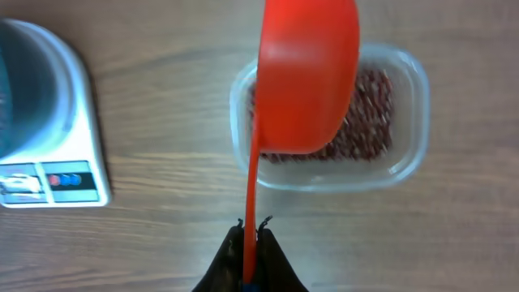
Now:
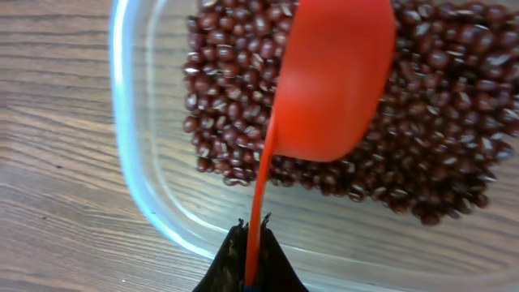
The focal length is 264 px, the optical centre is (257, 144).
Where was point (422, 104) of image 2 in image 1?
[354, 108]
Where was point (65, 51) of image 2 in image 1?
[166, 115]
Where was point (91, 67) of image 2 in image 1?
[182, 122]
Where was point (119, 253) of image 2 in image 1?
[201, 238]
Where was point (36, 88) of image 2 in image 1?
[147, 139]
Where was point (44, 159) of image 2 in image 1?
[149, 183]
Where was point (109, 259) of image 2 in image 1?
[193, 245]
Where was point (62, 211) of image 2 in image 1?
[161, 217]
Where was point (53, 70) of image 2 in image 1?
[158, 127]
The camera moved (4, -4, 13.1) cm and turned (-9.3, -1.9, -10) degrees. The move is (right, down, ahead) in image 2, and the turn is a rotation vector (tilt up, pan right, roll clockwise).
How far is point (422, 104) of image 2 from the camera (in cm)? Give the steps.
In image 1: (354, 108)
Lens distortion: small
With the camera's turn undone = (354, 108) rotated by (9.3, 1.9, 10) degrees = (376, 82)
Parallax in x = 376 − 422 = -46 px
Pixels from centre = 376 − 257 = 119 px
Depth = (focal length × move right − pixels from centre × move ahead) ÷ parallax = (264 × 4 − 119 × 13.1) ÷ (-46) = (1056 − 1558.9) ÷ (-46) = -502.9 ÷ (-46) = 10.9 cm
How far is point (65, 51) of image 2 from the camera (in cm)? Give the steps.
In image 1: (166, 115)
Lens distortion: small
With the camera's turn undone = (166, 115) rotated by (9.3, 1.9, 10) degrees = (183, 56)
Parallax in x = 183 − 65 = 118 px
Pixels from centre = 183 − 257 = -74 px
Depth = (focal length × move right − pixels from centre × move ahead) ÷ parallax = (264 × 4 − (-74) × 13.1) ÷ 118 = (1056 − (-969.4)) ÷ 118 = 2025.4 ÷ 118 = 17.2 cm
